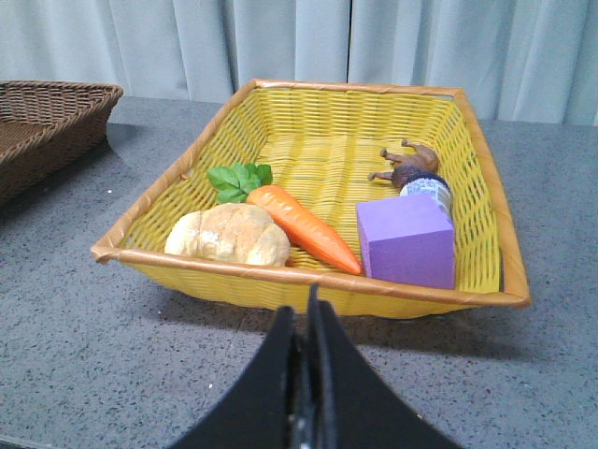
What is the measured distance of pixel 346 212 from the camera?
18.68 inches

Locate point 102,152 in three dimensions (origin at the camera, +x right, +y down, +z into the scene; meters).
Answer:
(-0.261, -0.083, 0.623)

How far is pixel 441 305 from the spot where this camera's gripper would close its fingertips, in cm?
20.9

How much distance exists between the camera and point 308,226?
0.399 m

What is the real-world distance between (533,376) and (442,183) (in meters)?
0.179

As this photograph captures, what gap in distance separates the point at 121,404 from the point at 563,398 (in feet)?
0.926

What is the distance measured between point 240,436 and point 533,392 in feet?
0.982

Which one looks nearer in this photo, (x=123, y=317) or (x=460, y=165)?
(x=123, y=317)

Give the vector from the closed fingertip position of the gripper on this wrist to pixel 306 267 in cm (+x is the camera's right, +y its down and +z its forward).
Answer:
(0.6, 1.3, 27.2)

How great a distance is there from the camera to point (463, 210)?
42.2 centimetres

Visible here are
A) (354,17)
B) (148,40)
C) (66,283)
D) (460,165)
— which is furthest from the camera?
(148,40)

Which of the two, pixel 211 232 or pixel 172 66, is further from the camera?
pixel 172 66

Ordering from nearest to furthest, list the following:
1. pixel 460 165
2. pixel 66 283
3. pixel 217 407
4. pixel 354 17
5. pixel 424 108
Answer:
pixel 217 407 < pixel 66 283 < pixel 460 165 < pixel 424 108 < pixel 354 17

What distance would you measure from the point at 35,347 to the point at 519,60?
0.700 metres

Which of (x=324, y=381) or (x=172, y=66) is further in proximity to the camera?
(x=172, y=66)

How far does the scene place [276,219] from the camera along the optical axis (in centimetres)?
41.1

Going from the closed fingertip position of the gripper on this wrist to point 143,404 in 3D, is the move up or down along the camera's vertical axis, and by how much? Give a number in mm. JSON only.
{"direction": "down", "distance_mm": 89}

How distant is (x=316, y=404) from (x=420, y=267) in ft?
0.837

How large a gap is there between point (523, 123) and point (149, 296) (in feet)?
2.020

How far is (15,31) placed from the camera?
0.833 meters

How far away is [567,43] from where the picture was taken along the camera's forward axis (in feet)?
2.135

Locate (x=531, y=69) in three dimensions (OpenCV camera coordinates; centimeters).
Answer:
(34.3, -21.0, 67.7)

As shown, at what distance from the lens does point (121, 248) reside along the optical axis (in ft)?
1.096

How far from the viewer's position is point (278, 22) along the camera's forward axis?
28.73 inches

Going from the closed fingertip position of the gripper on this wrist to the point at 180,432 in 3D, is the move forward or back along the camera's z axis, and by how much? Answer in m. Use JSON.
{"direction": "forward", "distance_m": 0.162}

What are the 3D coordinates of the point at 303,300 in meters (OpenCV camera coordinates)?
(0.005, 0.062, 0.326)

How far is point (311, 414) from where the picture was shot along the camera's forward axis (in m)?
0.102
